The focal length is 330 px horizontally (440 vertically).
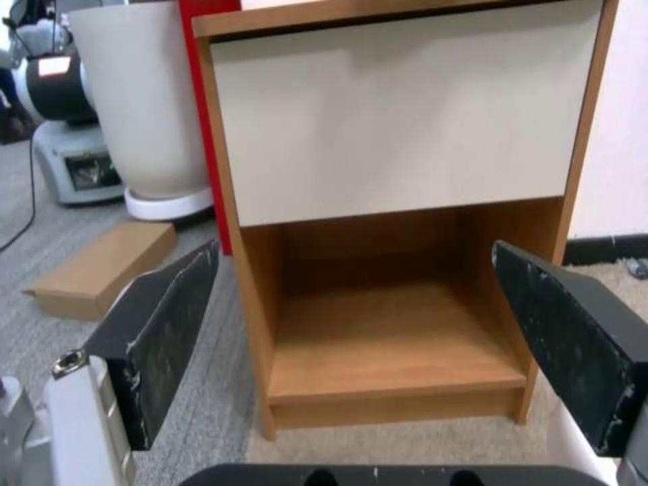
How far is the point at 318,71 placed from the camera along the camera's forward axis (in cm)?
30.7

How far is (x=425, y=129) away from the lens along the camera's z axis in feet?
1.078

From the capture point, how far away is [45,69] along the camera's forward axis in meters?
1.040

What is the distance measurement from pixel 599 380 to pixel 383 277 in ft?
1.893

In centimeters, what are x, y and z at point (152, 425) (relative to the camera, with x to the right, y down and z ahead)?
(-4.2, 3.4, 8.1)

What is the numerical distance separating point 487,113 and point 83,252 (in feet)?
3.277

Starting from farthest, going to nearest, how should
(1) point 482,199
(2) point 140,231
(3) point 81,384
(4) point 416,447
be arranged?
(2) point 140,231 → (4) point 416,447 → (1) point 482,199 → (3) point 81,384

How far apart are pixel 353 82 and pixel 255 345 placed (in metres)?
0.281

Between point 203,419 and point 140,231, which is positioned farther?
point 140,231

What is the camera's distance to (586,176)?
26.41 inches

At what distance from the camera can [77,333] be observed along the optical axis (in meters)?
0.725

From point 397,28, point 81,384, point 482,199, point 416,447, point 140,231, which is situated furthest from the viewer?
point 140,231

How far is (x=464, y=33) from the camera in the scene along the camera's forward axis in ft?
0.967

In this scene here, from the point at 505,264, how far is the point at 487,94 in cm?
25.2

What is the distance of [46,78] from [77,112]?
10.2 cm

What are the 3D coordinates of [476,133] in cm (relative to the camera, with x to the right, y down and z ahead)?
(15.3, -8.4, 33.0)

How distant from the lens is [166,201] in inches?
38.15

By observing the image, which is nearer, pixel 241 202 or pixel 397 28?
pixel 397 28

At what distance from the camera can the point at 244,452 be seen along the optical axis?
1.615ft

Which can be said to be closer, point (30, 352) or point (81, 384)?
point (81, 384)

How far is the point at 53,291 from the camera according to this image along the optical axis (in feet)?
2.493

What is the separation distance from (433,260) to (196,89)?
23.54 inches

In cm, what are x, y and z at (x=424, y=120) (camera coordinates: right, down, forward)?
(9.9, -9.2, 32.5)
